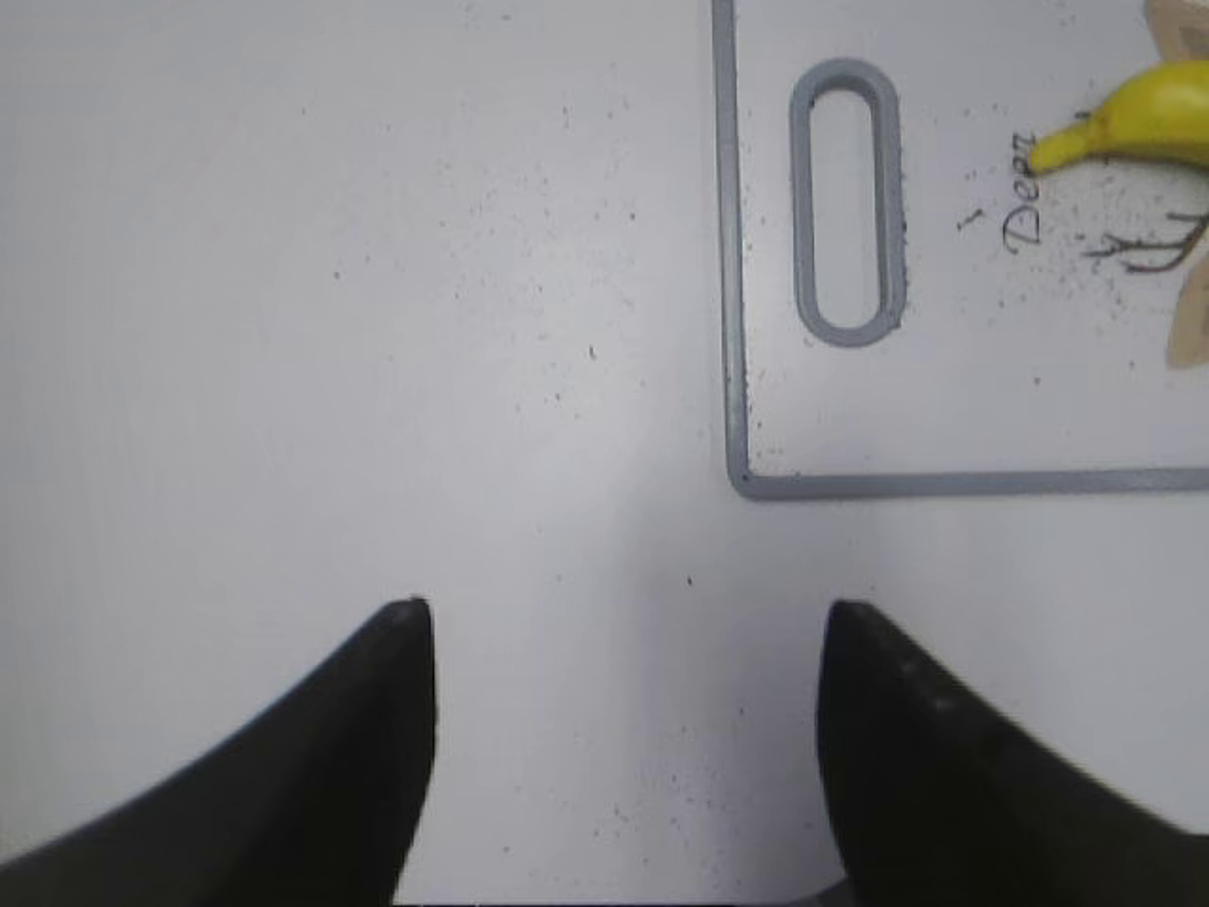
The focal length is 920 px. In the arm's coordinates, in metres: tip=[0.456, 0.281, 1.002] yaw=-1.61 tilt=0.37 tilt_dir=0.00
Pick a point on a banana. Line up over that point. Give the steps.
Banana: at (1157, 118)
Going straight down, the gripper lands at: (627, 519)
Error right in the image ≈ 0.181 m
Error up in the image ≈ 0.144 m
Image right, in the arm's axes = (cos(yaw), sin(yaw)) = (cos(-1.61), sin(-1.61)) = (-0.039, -0.999)
Image up, in the arm's axes = (-sin(yaw), cos(yaw)) = (0.999, -0.039)
Move = error right × image right + error up × image up = 0.181 × (-0.039, -0.999) + 0.144 × (0.999, -0.039) = (0.137, -0.186) m
New position = tip + move = (0.456, 0.281) + (0.137, -0.186) = (0.593, 0.095) m
Length of the move = √(0.137² + (-0.186)²) = 0.231 m
Lined up to begin with (within 0.02 m)? 0.231 ≥ 0.02, so no
